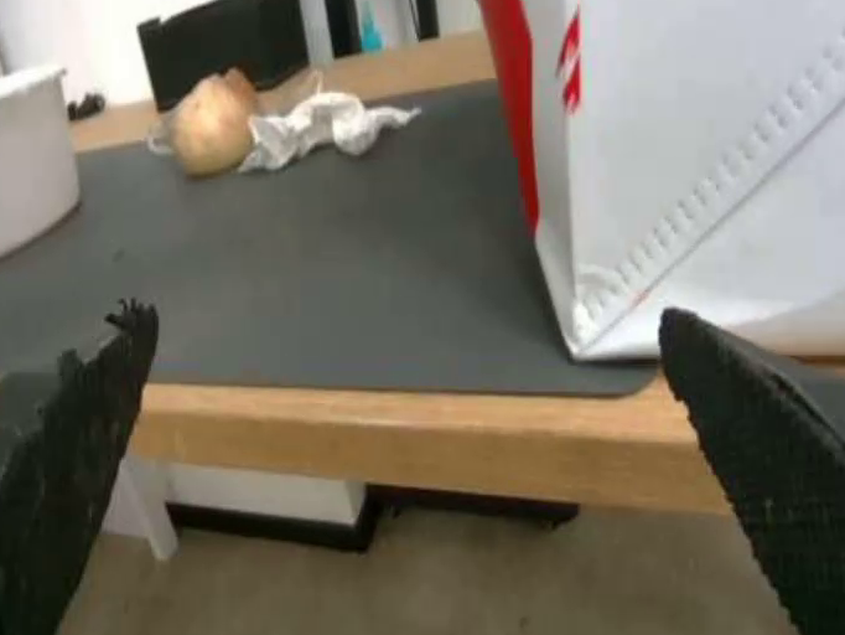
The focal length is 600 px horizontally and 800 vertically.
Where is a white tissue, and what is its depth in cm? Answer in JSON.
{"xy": [332, 117], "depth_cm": 49.7}
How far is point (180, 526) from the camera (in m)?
1.40
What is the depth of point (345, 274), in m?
0.33
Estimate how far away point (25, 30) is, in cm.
115.7
